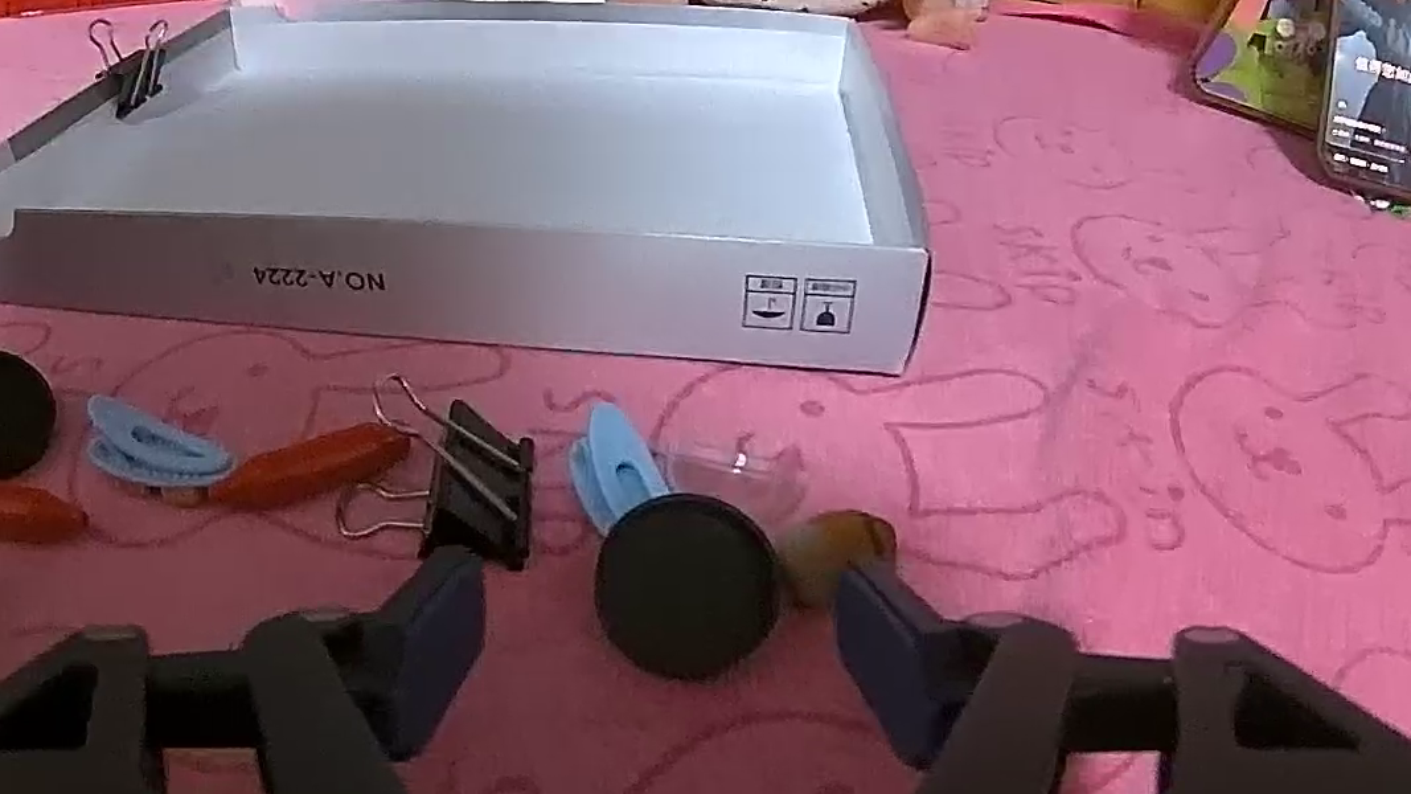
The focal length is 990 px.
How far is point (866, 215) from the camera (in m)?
0.32
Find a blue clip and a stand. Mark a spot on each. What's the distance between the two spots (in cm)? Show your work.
Blue clip: at (610, 461), depth ≈ 19.5 cm
Stand: at (1284, 15), depth ≈ 43.0 cm
Offset across the image ≈ 39.1 cm
Depth offset = 43.0 - 19.5 = 23.5 cm
Distance = √(offset across the image² + depth offset²) = √(39.1² + 23.5²) = 45.6 cm
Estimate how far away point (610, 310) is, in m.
0.24
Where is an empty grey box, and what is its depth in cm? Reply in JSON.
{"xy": [439, 282], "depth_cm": 24.0}
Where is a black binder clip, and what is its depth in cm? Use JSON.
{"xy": [480, 503], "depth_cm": 18.9}
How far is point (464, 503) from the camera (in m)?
0.19
